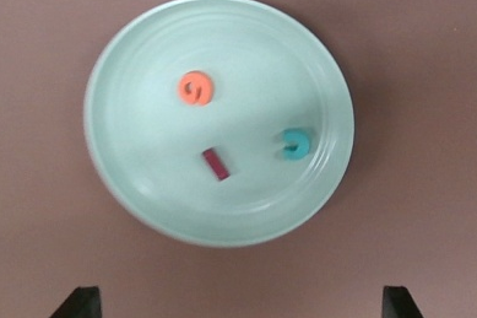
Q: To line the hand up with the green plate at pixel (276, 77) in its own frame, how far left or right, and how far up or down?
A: right by 0.012 m; up by 0.074 m
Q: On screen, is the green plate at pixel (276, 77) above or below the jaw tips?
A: above
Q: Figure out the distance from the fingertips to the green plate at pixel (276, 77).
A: 0.214 m
